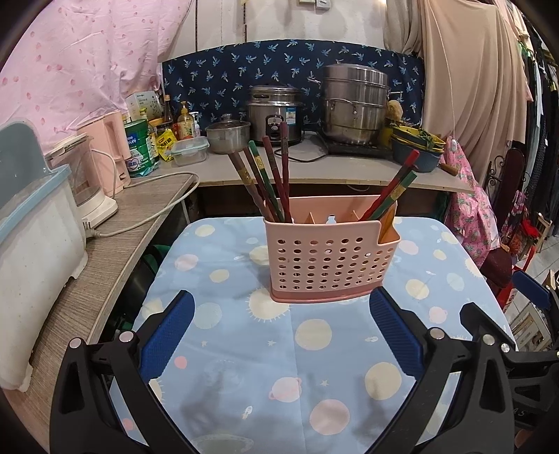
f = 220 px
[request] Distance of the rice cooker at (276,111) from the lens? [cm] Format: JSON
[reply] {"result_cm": 76.7}
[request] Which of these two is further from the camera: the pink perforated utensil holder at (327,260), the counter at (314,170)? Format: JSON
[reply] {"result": "counter"}
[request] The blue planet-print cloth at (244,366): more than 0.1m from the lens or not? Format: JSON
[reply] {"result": true}
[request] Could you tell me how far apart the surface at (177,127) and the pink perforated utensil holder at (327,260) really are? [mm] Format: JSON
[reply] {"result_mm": 948}
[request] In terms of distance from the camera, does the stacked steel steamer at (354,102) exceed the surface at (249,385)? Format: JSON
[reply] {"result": true}
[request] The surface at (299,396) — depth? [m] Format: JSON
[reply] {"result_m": 0.196}
